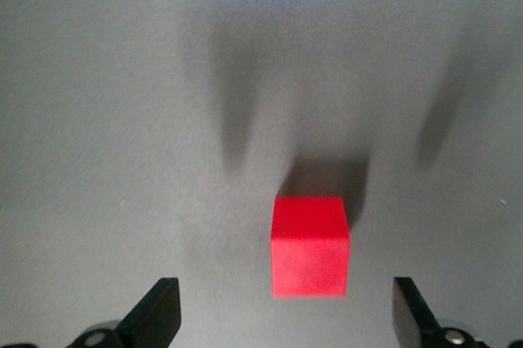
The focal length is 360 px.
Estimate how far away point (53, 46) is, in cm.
15.0
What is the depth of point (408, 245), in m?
0.196
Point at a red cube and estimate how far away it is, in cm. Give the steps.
Position in the image: (310, 231)
Edges: (310, 197), (310, 295)
Span in pixels = 295 - 197 = 98 px
Real span ≈ 4.6 cm
Depth = focal length × real span / span in pixels = 360 × 4.6 / 98 = 16.9 cm
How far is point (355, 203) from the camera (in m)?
0.185
